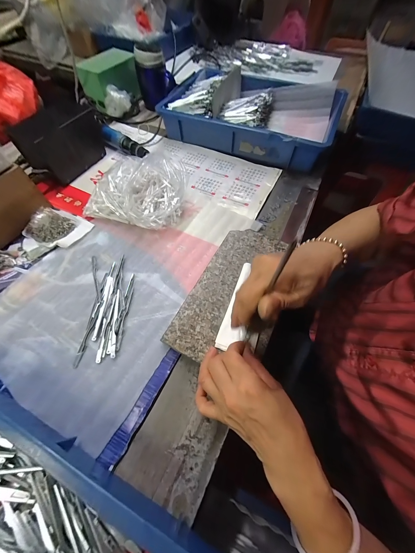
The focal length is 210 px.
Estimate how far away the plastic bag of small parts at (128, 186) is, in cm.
41.2
